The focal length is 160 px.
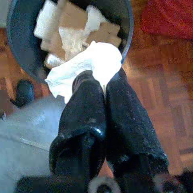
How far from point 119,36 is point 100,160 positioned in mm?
416

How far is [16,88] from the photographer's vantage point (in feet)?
2.102

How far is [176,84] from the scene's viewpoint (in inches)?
24.28

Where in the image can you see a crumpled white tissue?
[88,64]

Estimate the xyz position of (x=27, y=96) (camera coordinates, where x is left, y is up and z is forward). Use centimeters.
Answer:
(26.9, 0.1, 62.3)

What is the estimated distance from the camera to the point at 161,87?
0.618 m

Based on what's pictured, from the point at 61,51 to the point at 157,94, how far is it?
38.7cm

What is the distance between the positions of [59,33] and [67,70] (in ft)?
1.422

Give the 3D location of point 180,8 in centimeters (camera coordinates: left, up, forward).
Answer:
(-23.1, 24.5, 44.1)

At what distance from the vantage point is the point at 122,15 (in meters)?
0.389

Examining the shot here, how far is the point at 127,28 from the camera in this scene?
361 mm

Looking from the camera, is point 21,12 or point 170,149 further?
point 170,149

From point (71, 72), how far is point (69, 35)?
1.399 feet

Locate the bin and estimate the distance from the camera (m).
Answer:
(20,36), 0.400 m

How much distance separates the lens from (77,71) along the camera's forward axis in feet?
0.322

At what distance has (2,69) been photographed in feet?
2.103

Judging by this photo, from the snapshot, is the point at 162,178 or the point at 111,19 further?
the point at 111,19

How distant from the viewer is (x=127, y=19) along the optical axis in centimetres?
35.7

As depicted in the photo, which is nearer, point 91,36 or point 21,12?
point 21,12
